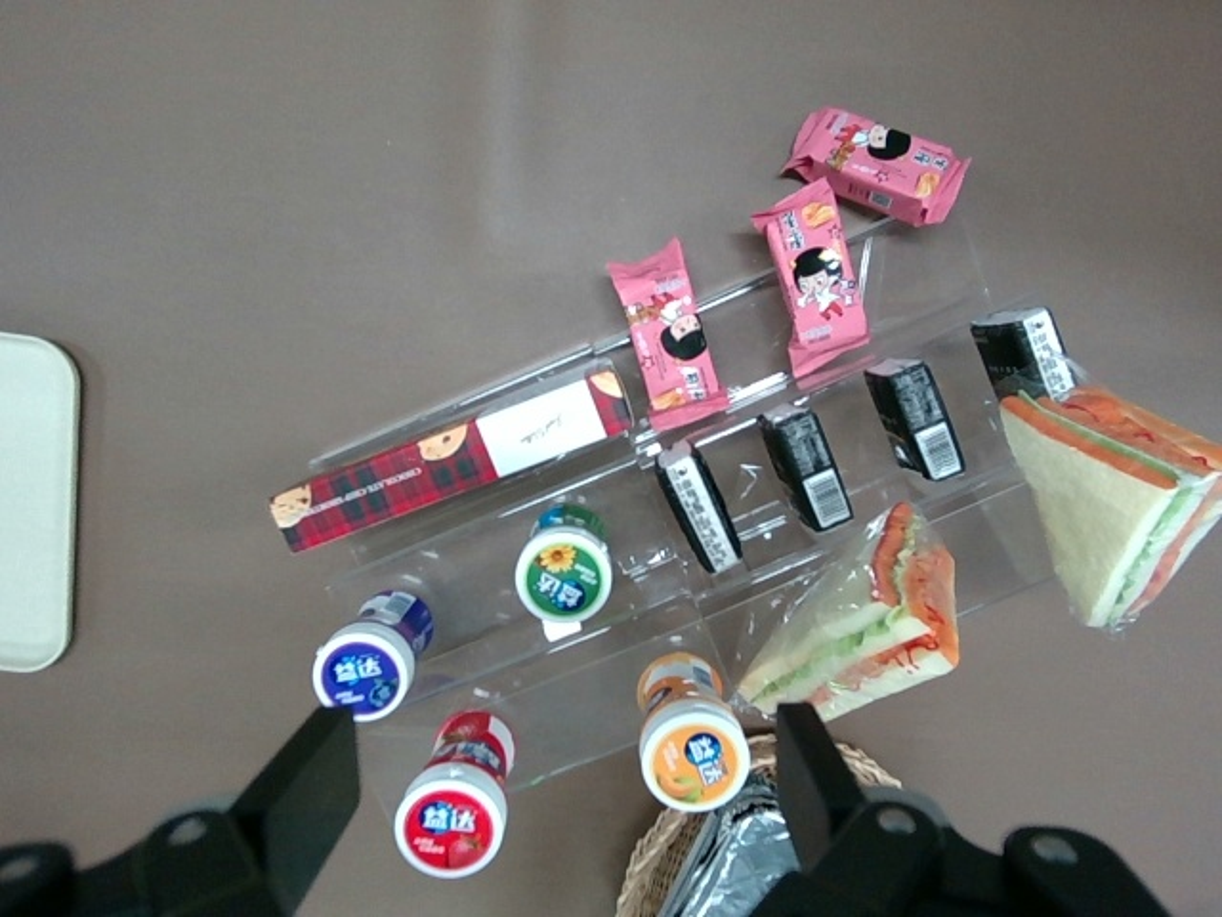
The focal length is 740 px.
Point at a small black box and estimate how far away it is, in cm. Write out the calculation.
Location: (804, 467)
Edge pixels: (783, 407), (828, 529)
Apparent size = √((828 − 783)² + (529 − 407)²) = 130 px
True size ≈ 7.8 cm
Distance from the camera = focal length × true size ÷ apparent size = 740 × 7.8 ÷ 130 = 44.4 cm
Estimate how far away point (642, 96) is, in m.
0.544
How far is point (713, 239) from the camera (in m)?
0.559
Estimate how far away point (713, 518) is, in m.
0.442
